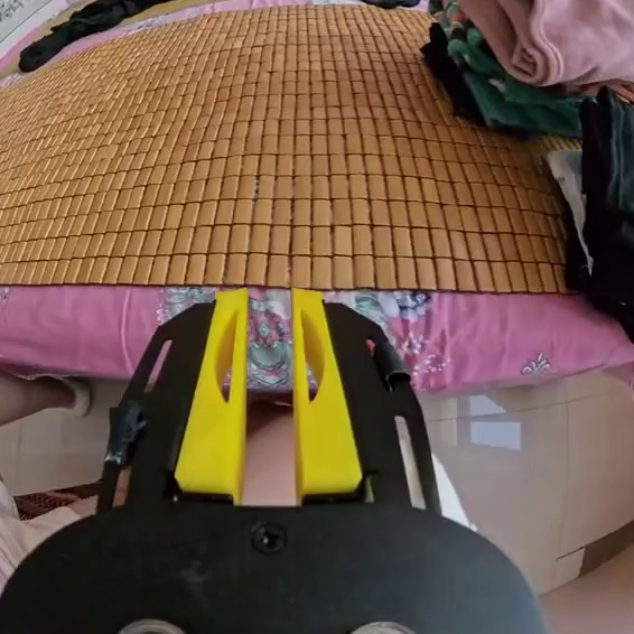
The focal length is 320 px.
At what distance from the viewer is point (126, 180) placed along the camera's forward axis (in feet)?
1.27

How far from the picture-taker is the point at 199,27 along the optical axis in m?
0.55

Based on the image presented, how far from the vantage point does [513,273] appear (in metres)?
0.35

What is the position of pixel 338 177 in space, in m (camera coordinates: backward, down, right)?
(-0.382, -0.177, 0.032)

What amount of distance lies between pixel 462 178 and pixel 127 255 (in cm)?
46.1

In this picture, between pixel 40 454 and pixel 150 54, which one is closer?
pixel 150 54

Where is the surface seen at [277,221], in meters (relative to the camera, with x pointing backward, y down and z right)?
(-0.361, -0.113, -0.046)

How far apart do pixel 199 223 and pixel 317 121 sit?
0.24 m

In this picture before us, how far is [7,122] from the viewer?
0.48m

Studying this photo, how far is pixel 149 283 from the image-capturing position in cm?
33.7

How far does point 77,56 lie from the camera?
0.56 m

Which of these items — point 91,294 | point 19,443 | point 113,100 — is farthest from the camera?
point 19,443

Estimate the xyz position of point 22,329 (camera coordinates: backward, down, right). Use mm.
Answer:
(-326, 28, -419)

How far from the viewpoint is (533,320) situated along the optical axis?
337 mm

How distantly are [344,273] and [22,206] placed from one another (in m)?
0.57

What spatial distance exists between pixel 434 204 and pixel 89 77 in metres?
0.85

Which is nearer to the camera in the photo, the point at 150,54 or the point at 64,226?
the point at 64,226

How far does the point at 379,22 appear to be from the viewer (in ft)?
1.78

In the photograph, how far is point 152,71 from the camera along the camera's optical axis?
1.600 feet

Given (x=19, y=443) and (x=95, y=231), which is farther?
(x=19, y=443)

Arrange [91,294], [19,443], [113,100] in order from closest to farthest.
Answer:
[91,294] < [113,100] < [19,443]

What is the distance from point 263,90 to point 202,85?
0.426 feet

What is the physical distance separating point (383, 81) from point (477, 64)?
173mm
